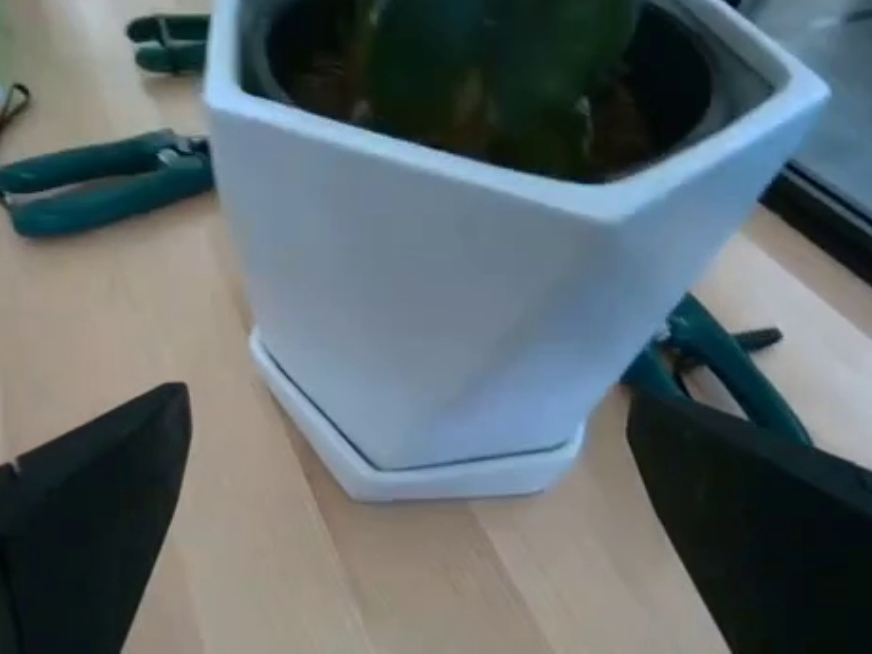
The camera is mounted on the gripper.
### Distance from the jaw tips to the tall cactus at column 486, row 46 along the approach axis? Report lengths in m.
0.043

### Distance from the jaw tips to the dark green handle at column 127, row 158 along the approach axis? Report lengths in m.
0.218

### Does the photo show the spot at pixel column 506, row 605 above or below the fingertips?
below

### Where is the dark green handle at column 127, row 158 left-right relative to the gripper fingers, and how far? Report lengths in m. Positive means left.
+0.127

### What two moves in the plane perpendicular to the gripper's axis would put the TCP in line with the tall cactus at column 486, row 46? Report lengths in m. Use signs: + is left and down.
[-0.016, -0.062]

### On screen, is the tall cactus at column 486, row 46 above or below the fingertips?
above

